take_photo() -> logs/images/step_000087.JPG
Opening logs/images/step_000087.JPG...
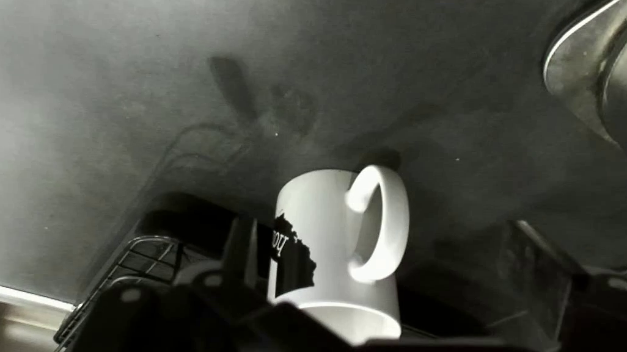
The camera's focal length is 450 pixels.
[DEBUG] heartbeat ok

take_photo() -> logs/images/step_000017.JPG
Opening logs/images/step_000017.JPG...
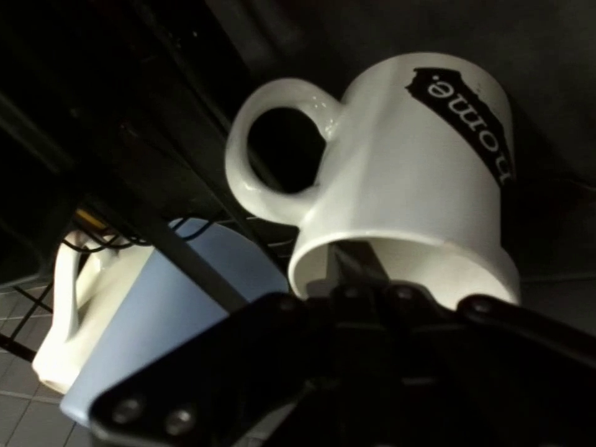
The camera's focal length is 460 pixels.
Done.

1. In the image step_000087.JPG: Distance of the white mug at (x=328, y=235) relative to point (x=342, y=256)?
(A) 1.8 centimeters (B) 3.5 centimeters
(A) 1.8 centimeters
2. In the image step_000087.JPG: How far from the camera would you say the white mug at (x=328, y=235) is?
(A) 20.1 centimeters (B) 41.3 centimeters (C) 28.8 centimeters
(C) 28.8 centimeters
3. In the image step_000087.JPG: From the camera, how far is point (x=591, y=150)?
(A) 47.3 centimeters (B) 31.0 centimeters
(B) 31.0 centimeters
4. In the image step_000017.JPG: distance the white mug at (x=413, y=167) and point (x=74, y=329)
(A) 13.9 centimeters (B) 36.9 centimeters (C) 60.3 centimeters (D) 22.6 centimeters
(D) 22.6 centimeters
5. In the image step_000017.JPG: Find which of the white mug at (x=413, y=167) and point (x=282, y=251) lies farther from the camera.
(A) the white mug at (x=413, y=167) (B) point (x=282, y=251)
(B) point (x=282, y=251)
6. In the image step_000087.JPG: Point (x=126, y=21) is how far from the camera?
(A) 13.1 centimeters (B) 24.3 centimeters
(B) 24.3 centimeters
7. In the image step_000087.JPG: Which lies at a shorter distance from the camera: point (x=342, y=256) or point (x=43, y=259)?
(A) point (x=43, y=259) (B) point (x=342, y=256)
(B) point (x=342, y=256)
